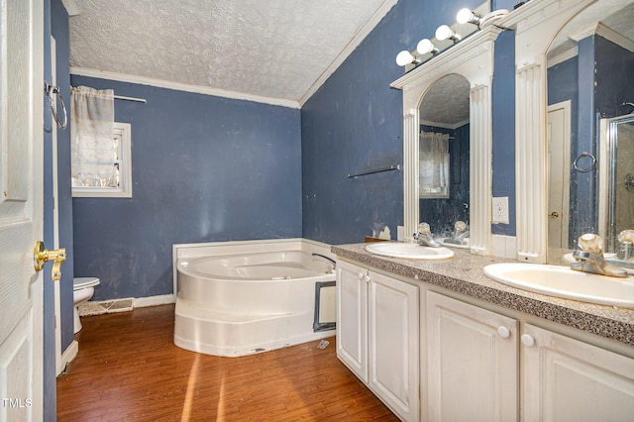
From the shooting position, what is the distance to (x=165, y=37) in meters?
2.52

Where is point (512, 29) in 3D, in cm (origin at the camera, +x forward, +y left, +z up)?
(139, -93, 86)

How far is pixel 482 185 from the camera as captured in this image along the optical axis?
154 cm

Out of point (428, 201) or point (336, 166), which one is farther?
point (336, 166)

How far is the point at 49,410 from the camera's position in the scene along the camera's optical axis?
1.02 meters

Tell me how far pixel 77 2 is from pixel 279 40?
148 cm

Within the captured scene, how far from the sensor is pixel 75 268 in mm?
2949

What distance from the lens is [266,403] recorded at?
1615 mm

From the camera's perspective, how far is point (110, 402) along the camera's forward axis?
1.63 m

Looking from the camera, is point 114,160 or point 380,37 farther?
point 114,160

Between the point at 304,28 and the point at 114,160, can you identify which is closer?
the point at 304,28

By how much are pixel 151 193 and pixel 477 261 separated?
320 centimetres

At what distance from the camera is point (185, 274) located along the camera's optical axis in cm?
258

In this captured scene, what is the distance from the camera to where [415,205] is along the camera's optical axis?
2008mm

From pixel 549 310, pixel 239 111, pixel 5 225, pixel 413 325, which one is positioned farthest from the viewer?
pixel 239 111

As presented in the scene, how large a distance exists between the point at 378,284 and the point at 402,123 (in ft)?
4.01

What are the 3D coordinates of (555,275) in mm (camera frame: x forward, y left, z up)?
(1083, -880, -240)

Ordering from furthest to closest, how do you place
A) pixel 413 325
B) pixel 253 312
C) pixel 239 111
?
pixel 239 111
pixel 253 312
pixel 413 325

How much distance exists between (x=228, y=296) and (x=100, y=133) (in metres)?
2.12

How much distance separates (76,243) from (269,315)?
222cm

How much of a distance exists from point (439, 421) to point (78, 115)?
144 inches

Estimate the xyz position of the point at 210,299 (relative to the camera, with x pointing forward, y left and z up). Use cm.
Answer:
(237, 86, -72)

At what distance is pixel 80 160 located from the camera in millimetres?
2844
